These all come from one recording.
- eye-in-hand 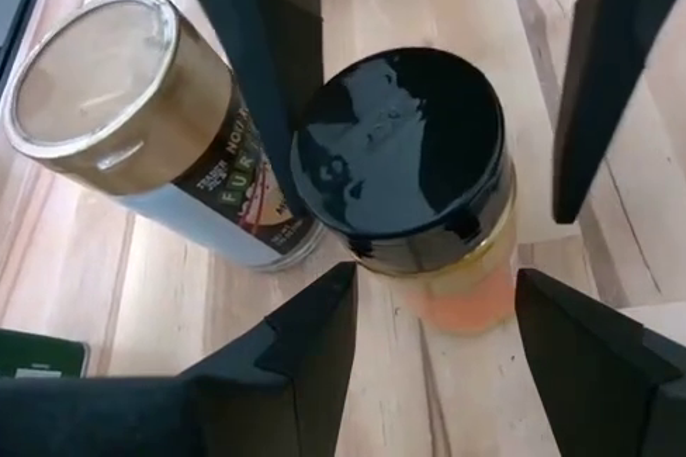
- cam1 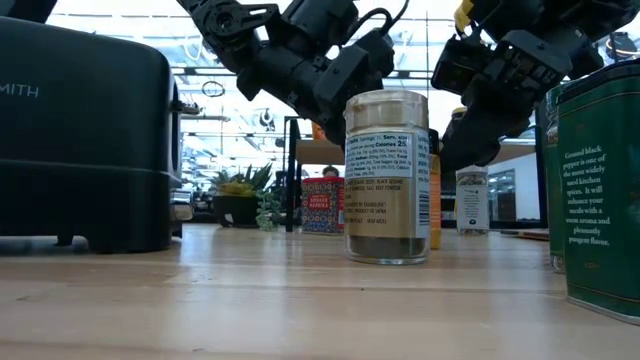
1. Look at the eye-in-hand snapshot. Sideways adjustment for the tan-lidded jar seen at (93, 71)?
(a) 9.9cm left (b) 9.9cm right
(a)
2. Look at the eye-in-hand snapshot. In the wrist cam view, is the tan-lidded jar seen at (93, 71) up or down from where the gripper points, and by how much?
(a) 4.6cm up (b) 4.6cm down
(a)
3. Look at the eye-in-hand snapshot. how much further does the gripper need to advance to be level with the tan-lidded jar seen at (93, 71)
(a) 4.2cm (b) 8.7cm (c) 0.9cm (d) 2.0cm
(a)
